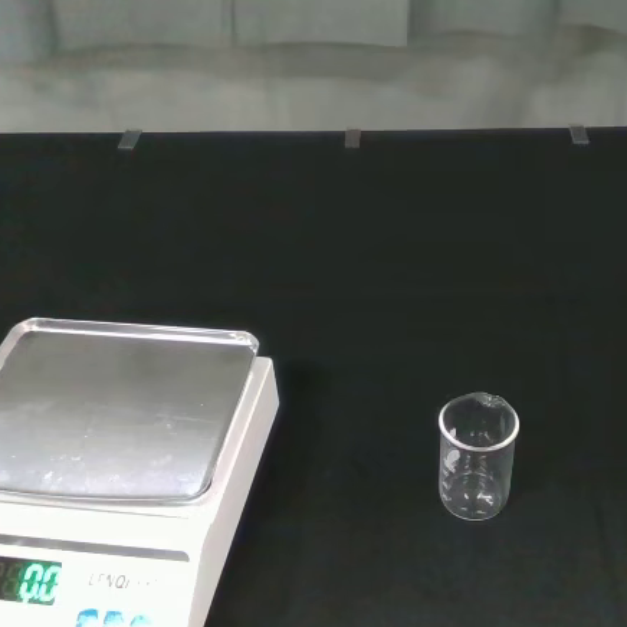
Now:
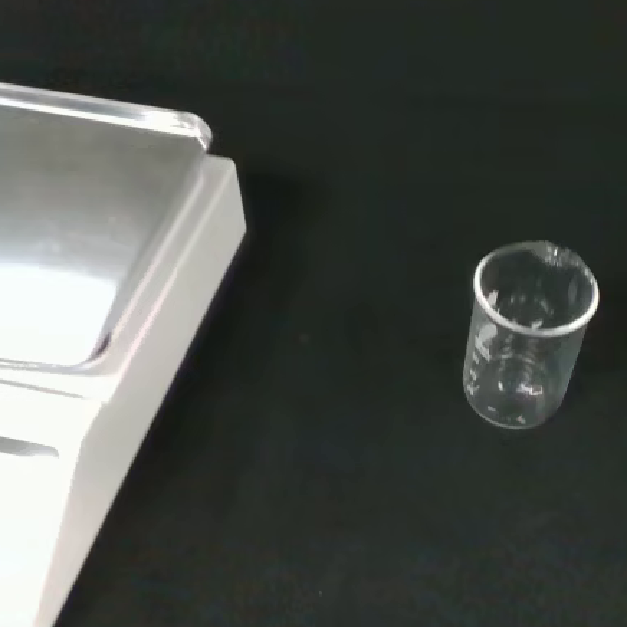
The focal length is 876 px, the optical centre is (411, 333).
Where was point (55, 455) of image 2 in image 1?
[186, 556]
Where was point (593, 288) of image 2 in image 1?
[515, 418]
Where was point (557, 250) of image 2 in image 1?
[491, 397]
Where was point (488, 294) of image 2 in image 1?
[449, 429]
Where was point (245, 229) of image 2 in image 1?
[278, 403]
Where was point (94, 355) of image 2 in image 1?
[203, 491]
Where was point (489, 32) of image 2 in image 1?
[435, 249]
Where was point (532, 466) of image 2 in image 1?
[491, 543]
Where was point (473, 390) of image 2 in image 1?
[447, 497]
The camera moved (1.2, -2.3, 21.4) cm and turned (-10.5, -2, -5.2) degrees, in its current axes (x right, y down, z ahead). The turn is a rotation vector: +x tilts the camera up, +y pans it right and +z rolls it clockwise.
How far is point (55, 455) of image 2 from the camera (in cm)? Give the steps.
In image 1: (186, 556)
Lens distortion: small
Without the rotation = (186, 556) rotated by (10.5, 2, 5.2) degrees = (212, 371)
Parallax in x = 212 - 55 = 157 px
Pixels from centre = 212 - 411 = -199 px
Depth = (focal length × move right - pixels from centre × move ahead) / parallax = (876 × 1.2 - (-199) × 21.4) / 157 = (1051.2 - (-4258.6)) / 157 = 5309.8 / 157 = 33.8 cm
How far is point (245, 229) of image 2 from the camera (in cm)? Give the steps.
In image 1: (278, 403)
Lens distortion: small
Without the rotation = (278, 403) rotated by (10.5, 2, 5.2) degrees = (310, 231)
Parallax in x = 310 - 245 = 65 px
Pixels from centre = 310 - 411 = -101 px
Depth = (focal length × move right - pixels from centre × move ahead) / parallax = (876 × 1.2 - (-101) × 21.4) / 65 = (1051.2 - (-2161.4)) / 65 = 3212.6 / 65 = 49.4 cm
